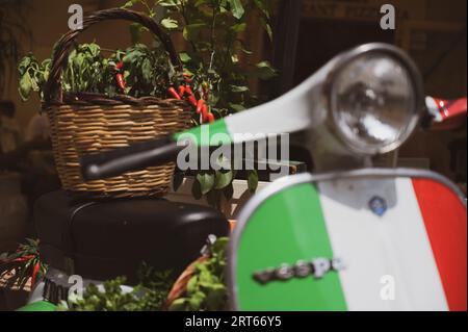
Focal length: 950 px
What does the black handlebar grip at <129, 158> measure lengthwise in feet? about 0.5 ft
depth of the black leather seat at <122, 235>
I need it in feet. about 5.2 ft
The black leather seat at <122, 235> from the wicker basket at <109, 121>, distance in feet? about 0.8 ft
